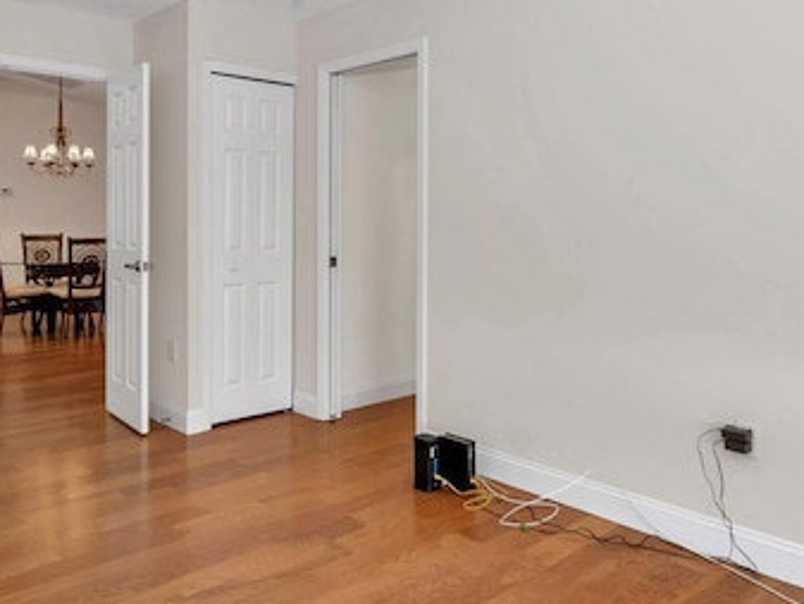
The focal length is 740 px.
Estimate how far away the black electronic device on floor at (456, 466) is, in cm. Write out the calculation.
Edge pixels: (456, 435), (456, 491)
True size ≈ 26.6 cm
Apparent size = 491 − 435 = 56 px
Distance = focal length × true size ÷ apparent size = 740 × 26.6 ÷ 56 = 351.5 cm
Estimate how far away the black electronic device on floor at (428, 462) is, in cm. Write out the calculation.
Edge pixels: (427, 433), (426, 492)
True size ≈ 27.5 cm
Apparent size = √((427 − 426)² + (492 − 433)²) = 59 px
Distance = focal length × true size ÷ apparent size = 740 × 27.5 ÷ 59 = 344.9 cm
